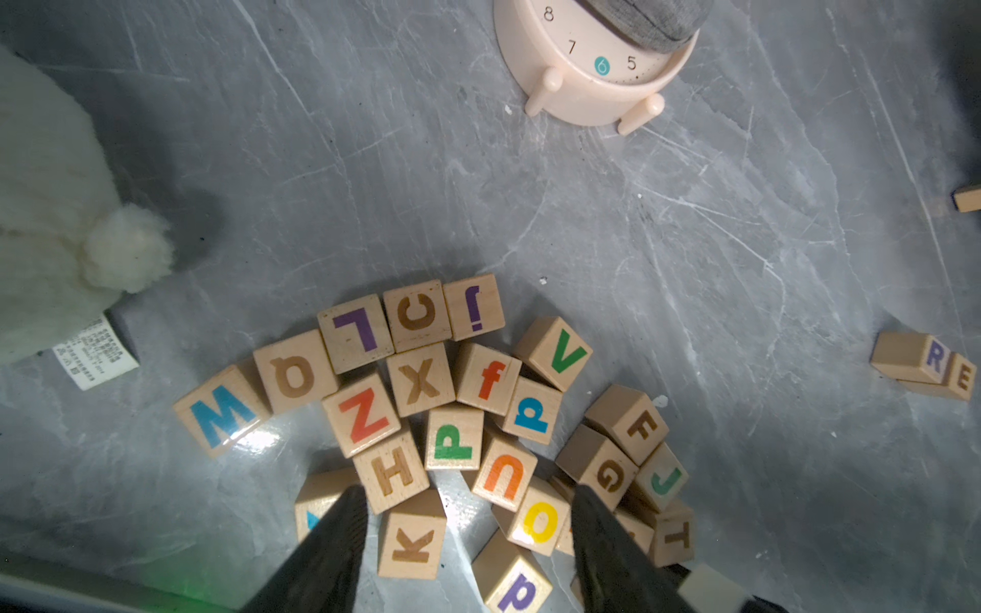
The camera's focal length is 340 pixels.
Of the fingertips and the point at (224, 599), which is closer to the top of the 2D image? the fingertips
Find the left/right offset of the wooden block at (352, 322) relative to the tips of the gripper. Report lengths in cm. left 5.8
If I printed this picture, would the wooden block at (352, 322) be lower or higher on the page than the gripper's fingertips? higher
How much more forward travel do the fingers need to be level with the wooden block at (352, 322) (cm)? 8.0
